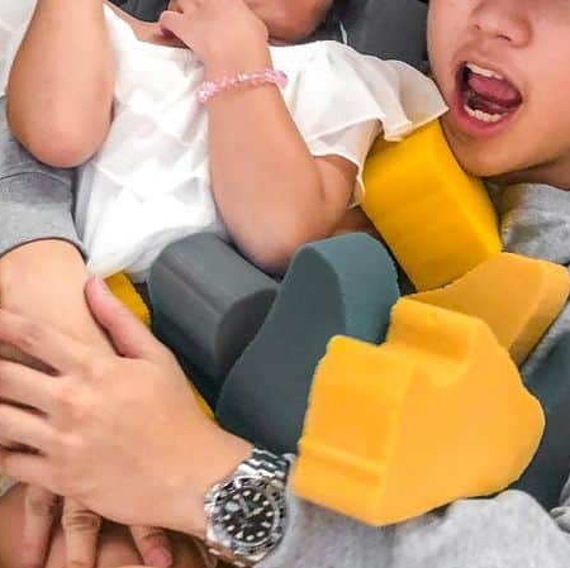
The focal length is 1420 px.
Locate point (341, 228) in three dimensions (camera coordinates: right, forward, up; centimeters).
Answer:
(4, 113, 4)

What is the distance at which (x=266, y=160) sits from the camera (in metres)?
1.04

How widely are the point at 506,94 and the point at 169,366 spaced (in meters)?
0.33

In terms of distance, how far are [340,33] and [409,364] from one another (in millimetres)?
525

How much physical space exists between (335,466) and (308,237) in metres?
0.28

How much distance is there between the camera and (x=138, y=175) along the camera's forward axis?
1077 mm

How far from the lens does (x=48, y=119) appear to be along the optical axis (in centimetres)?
104

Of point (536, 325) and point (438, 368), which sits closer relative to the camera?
point (438, 368)

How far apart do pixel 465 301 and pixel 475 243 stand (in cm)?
9

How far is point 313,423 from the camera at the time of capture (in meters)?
0.82

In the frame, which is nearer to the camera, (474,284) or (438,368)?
(438,368)

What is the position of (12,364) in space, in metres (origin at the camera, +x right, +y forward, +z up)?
(-0.18, 0.94, -0.05)

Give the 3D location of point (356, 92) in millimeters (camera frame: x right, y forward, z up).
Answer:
(55, 1091, 147)

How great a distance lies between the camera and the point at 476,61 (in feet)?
3.48

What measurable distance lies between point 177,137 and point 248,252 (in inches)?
4.5

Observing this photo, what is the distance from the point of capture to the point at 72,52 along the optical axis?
1.04 metres

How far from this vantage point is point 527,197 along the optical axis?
1.11 m

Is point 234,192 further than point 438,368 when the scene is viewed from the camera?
Yes

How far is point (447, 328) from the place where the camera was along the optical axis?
83 cm

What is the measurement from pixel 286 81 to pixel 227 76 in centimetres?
6

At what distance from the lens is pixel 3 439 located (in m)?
0.94
